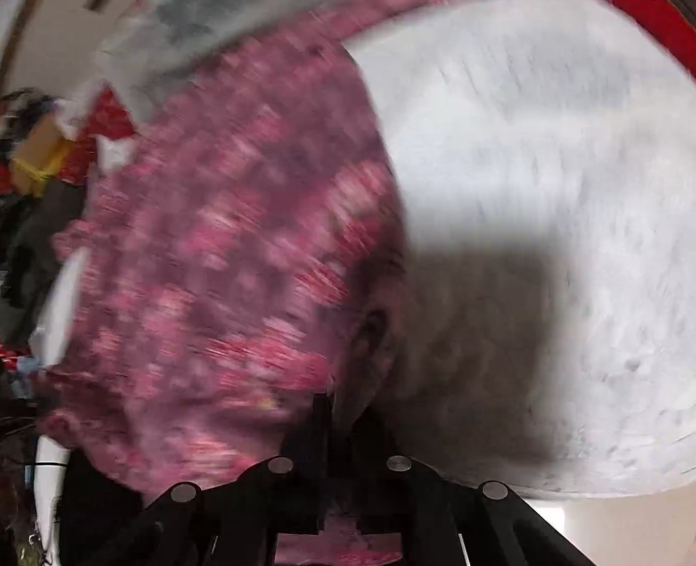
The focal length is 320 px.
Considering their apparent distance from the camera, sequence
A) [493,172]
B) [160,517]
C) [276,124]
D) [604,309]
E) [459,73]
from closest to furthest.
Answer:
[160,517] → [604,309] → [493,172] → [459,73] → [276,124]

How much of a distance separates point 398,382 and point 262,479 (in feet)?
0.249

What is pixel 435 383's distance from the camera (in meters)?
0.121

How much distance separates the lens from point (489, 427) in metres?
0.106

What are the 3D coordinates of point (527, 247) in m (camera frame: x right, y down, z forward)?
(0.067, -0.015, 0.104)

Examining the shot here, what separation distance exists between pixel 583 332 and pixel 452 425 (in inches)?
2.53

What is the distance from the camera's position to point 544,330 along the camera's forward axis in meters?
0.100

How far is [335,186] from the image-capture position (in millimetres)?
149

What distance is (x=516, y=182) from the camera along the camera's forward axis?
0.108m

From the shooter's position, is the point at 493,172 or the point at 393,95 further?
the point at 393,95

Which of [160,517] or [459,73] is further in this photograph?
[459,73]

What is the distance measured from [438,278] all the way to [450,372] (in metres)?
0.038

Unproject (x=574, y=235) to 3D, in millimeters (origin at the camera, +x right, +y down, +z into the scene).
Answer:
(84, -20, 94)

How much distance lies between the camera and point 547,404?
0.096 meters

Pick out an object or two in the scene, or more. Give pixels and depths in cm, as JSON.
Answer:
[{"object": "white cover", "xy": [558, 175], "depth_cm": 10.0}]

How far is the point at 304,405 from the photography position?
13.3 centimetres

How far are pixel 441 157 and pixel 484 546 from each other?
0.139 metres

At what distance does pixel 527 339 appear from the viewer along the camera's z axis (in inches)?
4.05
